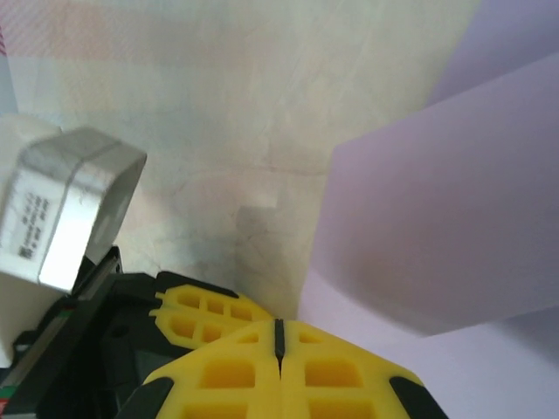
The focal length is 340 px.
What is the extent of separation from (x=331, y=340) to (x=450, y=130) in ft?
0.20

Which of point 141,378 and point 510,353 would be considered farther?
point 141,378

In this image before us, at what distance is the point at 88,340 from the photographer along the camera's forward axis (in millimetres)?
117

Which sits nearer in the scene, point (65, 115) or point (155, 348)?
point (155, 348)

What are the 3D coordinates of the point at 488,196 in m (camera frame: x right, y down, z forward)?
(0.054, -0.004, 0.086)

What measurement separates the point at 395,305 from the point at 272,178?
0.222ft

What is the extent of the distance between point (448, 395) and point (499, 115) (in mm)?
85

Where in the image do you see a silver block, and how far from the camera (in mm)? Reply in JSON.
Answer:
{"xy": [73, 201], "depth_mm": 91}

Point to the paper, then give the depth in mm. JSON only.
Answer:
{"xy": [437, 226], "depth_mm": 96}

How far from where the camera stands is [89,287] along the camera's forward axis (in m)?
0.15

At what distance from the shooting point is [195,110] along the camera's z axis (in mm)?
173

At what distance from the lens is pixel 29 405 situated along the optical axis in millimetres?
89

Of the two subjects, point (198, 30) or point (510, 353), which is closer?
point (510, 353)

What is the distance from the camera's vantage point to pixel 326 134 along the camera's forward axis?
0.390 ft

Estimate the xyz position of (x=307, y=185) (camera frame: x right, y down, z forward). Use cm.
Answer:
(1.2, -1.0, 13.1)

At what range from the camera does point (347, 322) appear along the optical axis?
0.13m

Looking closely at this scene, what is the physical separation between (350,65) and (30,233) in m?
0.10

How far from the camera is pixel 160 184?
0.719 ft

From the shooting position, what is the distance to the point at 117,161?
0.345 feet
